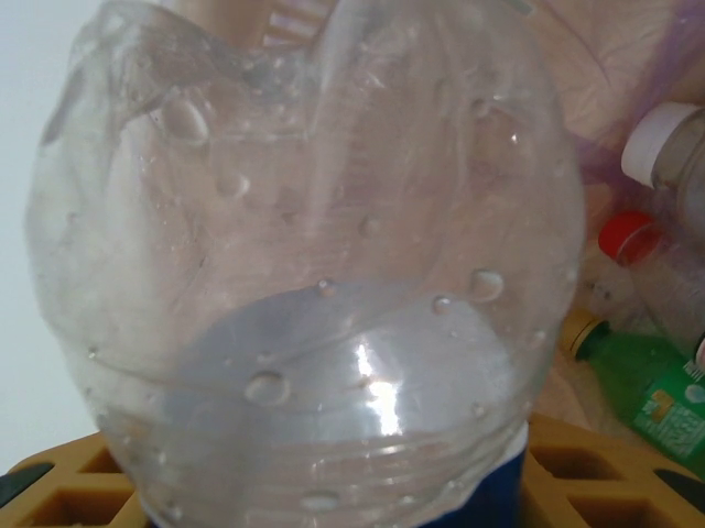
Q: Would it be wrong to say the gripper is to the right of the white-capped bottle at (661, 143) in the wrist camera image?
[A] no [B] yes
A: B
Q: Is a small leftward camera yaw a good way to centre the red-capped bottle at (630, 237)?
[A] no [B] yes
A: A
